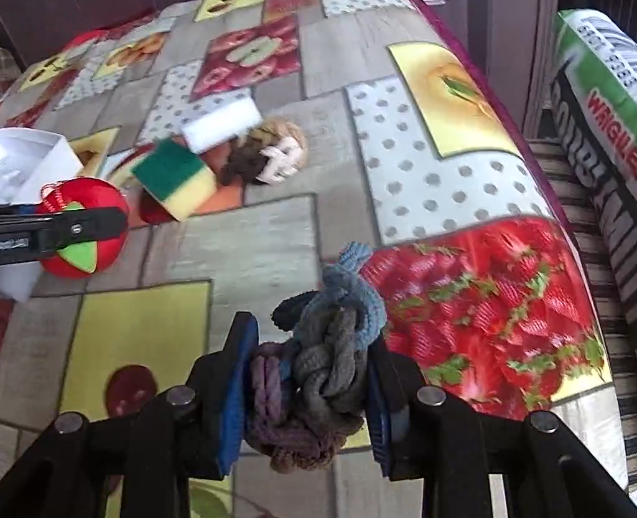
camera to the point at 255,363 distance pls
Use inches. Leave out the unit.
3.8
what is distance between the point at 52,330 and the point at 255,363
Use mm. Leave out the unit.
218
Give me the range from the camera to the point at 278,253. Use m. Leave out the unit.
0.230
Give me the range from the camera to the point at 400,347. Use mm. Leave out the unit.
182
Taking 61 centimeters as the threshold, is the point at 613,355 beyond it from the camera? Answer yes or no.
No.
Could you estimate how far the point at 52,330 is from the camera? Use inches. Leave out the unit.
8.8
